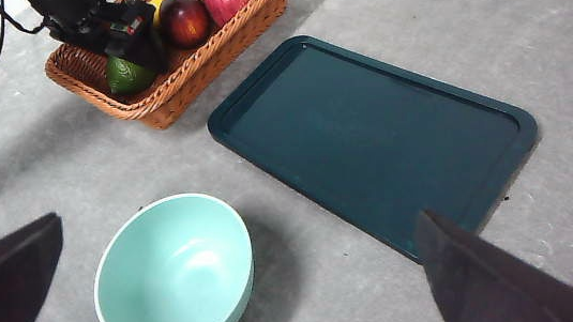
Q1. How far from the camera would you say the avocado is (millimeters)?
A1. The distance from the camera to the avocado comes out to 532 millimeters.

Q2. Estimate how far from the lens the dark tray is. I need it in millimeters.
A2. The dark tray sits 436 millimeters from the camera.

Q3. Judging from the image, how far is the avocado at x=129, y=77 from the dark tray at x=370, y=138 (millimeters)?
A3. A straight line from the avocado to the dark tray would be 265 millimeters long.

Q4. Is the avocado small enough across to fit a 110 millimeters opening? (Y/N)
A4. Y.

